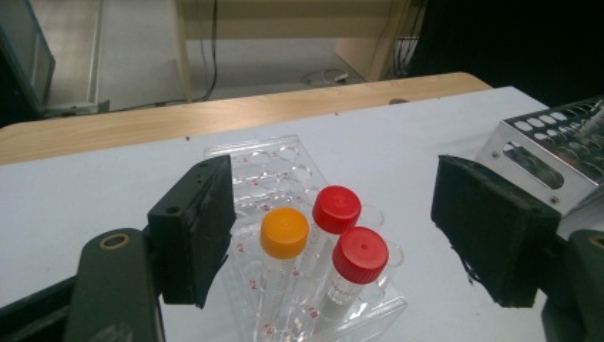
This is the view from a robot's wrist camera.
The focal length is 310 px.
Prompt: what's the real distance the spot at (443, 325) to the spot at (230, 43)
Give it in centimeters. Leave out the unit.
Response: 233.1

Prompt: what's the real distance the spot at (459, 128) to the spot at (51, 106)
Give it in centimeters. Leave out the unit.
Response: 171.9

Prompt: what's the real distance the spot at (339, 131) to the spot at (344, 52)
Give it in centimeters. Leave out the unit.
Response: 200.7

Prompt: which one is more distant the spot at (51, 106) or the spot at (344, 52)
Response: spot at (344, 52)

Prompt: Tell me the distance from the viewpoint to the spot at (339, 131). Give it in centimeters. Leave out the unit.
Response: 39.9

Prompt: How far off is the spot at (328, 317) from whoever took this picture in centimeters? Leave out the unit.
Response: 15.5

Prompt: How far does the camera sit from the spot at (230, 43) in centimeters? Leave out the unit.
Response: 222.6

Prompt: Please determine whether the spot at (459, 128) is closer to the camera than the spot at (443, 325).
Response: No

